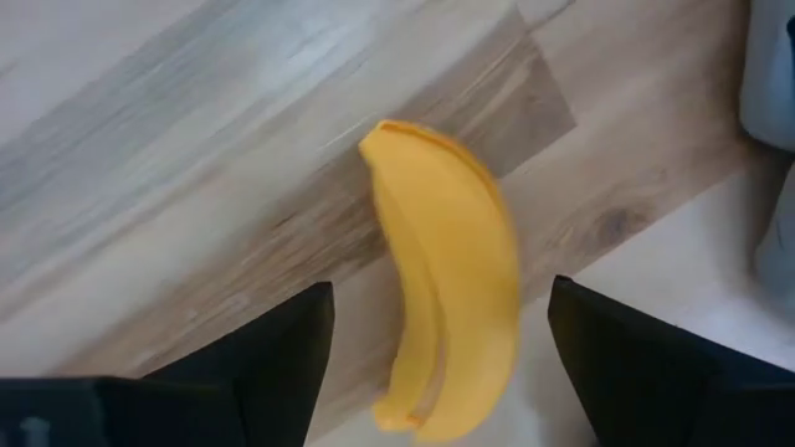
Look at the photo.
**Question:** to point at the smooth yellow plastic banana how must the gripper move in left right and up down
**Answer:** Right 0.0 cm, then up 2.4 cm

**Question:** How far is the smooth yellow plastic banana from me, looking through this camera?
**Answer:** Around 10.1 cm

